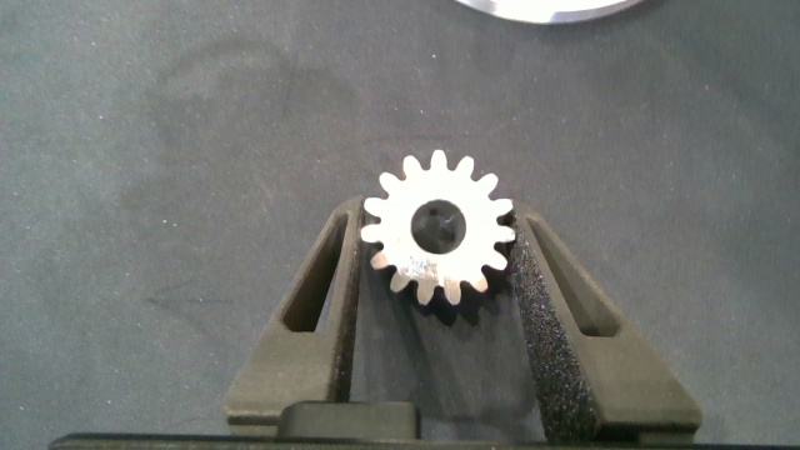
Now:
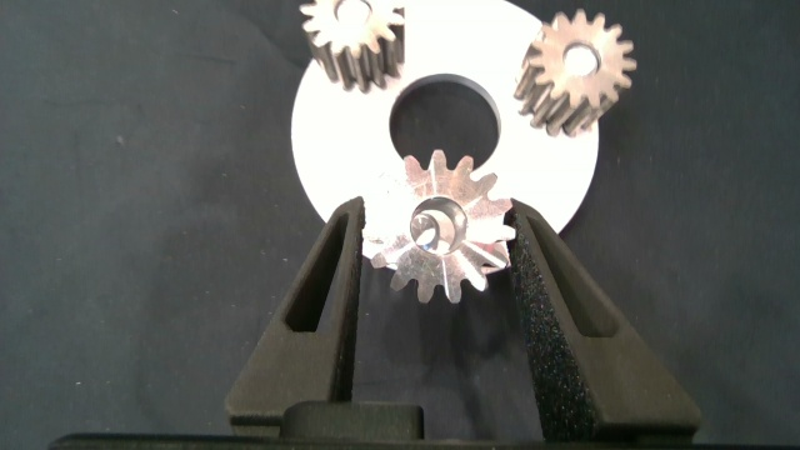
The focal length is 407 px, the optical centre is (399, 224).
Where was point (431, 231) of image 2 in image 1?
moved
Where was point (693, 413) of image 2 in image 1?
on the gripper
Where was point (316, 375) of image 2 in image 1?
on the gripper
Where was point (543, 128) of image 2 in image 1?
out of view
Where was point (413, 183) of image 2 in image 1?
moved
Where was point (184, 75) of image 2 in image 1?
out of view
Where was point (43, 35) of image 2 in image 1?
out of view
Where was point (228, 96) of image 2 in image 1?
out of view
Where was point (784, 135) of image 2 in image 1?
out of view
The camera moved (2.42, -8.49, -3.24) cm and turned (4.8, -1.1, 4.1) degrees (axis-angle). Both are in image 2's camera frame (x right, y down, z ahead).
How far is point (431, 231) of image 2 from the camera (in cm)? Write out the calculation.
Match in image 1: it moved, so can't triangulate
Depth ≈ 11.6 cm
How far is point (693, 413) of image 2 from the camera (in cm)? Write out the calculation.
Match in image 1: it moves with the camera, so can't triangulate
Depth ≈ 6.4 cm
